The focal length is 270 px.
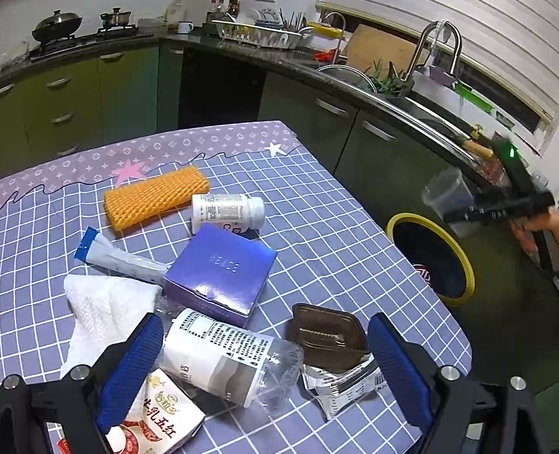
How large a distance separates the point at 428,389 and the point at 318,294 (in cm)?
23.5

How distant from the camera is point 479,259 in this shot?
27.22 inches

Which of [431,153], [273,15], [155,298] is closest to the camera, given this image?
[155,298]

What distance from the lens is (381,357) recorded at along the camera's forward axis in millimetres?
95

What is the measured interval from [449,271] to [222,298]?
0.55 meters

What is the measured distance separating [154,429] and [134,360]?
0.368ft

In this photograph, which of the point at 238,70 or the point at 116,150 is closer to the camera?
the point at 116,150

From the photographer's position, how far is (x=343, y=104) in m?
0.81

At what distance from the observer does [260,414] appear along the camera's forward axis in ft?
0.63

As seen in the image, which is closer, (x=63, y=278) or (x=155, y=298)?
(x=155, y=298)

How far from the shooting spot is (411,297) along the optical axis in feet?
1.08

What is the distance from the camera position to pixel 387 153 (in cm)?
78.4

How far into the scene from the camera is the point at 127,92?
51.29 inches

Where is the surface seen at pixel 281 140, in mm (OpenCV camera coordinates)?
(5, -174, 528)

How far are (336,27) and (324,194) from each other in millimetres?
1387

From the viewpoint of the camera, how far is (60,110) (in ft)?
3.37

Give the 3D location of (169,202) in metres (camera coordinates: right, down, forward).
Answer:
(-0.136, -0.032, 0.320)

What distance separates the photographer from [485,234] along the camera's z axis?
65.2cm

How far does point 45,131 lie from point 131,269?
58.43 inches

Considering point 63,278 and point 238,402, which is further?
point 63,278

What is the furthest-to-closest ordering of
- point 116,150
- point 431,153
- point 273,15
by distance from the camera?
point 273,15
point 431,153
point 116,150

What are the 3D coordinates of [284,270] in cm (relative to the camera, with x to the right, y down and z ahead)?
(0.5, 5.0, 31.1)

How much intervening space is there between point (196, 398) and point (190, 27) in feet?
6.50
